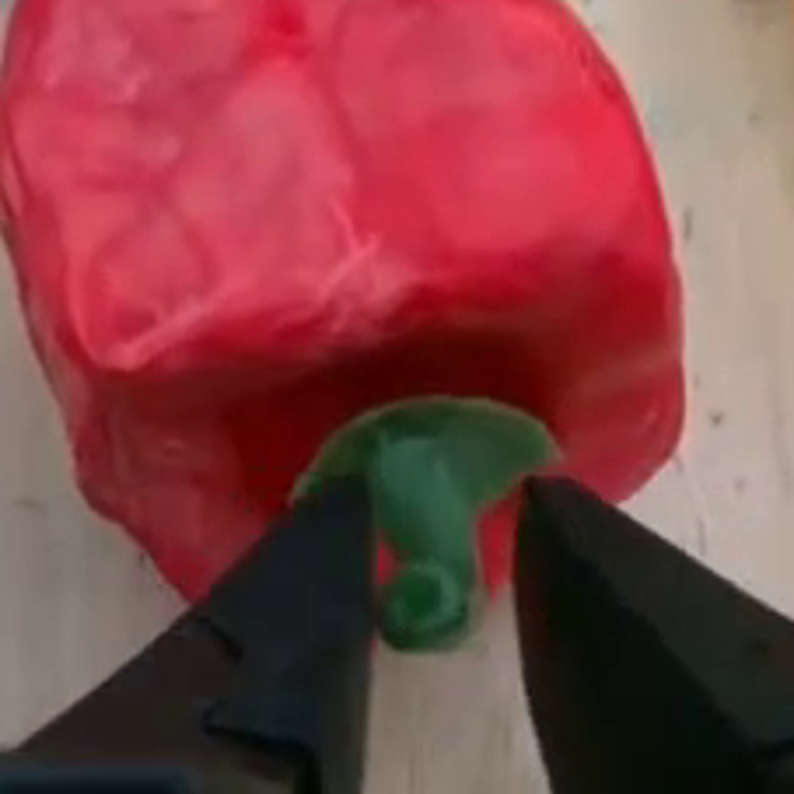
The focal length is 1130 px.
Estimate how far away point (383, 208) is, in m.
0.097
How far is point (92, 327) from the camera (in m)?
0.096
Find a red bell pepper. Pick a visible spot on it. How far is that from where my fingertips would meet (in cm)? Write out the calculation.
Where the fingertips would meet: pixel (441, 519), depth ≈ 10.9 cm
Red bell pepper: pixel (327, 197), depth ≈ 9.7 cm
Forward = object depth - fingertip depth = 9.7 - 10.9 = -1.2 cm
Right of the fingertips ≈ -1.1 cm
Down from the fingertips ≈ -3.0 cm
Straight-line distance = √(forward² + right² + down²) = √((-1.2)² + (-1.1)² + (-3.0)²) = 3.4 cm
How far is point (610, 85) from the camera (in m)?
0.107
